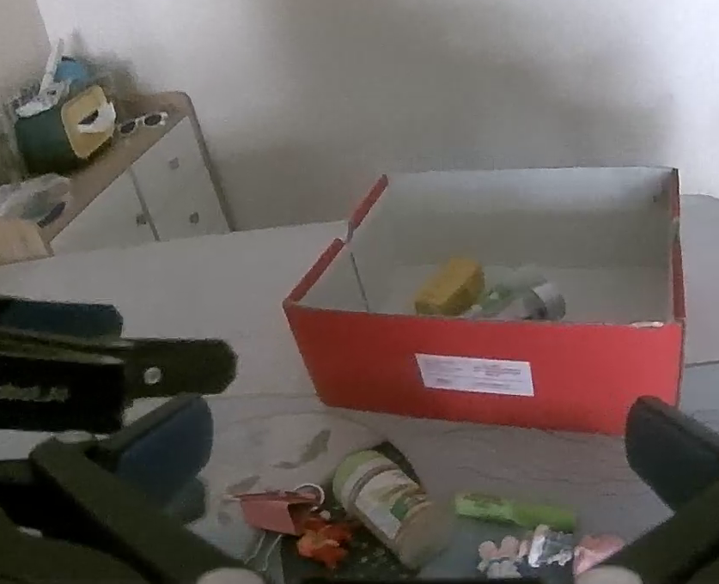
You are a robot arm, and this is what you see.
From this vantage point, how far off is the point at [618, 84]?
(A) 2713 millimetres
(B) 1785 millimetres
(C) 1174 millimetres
(C) 1174 millimetres
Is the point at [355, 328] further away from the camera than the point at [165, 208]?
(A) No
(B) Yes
(A) No
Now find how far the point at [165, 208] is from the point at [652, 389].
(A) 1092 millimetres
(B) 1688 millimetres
(A) 1092 millimetres
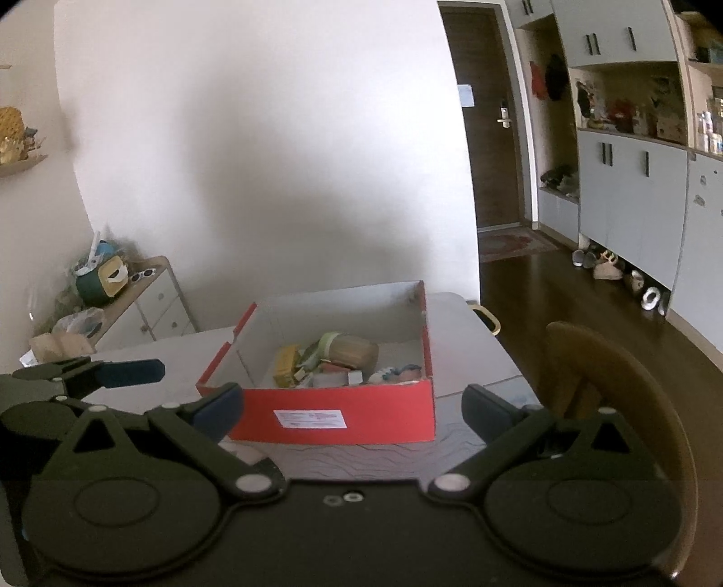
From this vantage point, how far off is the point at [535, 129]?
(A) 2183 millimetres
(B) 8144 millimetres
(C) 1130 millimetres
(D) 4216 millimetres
(A) 2183 millimetres
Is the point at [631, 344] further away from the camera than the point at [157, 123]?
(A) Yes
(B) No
(A) Yes
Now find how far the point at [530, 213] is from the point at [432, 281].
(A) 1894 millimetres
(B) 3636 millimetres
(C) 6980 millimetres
(A) 1894 millimetres
